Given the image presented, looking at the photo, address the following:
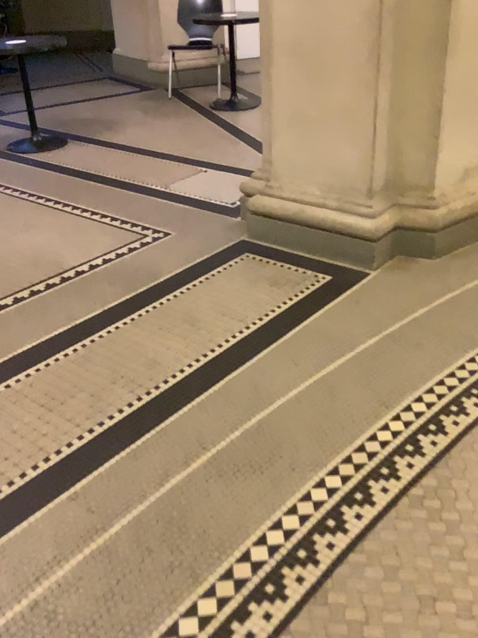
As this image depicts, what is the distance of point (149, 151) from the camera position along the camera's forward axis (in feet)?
15.6

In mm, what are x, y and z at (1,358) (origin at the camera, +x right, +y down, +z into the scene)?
(-856, 143, 2523)

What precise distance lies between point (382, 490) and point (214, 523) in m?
0.45

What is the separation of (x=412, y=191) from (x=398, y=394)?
48.0 inches

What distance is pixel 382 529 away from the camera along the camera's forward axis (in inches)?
68.2

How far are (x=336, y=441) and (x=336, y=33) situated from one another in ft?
5.48

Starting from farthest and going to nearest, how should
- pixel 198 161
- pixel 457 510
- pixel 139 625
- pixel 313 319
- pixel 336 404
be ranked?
1. pixel 198 161
2. pixel 313 319
3. pixel 336 404
4. pixel 457 510
5. pixel 139 625

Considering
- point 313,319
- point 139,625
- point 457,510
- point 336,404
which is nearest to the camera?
point 139,625

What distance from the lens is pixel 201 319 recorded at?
2.71m

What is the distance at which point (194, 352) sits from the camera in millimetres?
2496

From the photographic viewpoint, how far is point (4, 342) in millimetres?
2627

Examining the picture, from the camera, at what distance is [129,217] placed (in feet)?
12.1

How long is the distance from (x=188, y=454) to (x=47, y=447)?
1.38 ft

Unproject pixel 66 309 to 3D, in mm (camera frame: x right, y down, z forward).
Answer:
(-698, -39, 2831)

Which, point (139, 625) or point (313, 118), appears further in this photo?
point (313, 118)

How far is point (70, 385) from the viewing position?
2357 millimetres

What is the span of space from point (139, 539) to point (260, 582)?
330mm

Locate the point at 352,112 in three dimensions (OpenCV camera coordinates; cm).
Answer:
(47, -85, 284)

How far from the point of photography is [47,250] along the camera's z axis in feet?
11.1

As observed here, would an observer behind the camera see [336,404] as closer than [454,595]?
No

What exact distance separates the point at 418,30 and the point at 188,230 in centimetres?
143

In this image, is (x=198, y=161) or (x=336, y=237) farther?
(x=198, y=161)

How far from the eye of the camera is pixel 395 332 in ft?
8.34
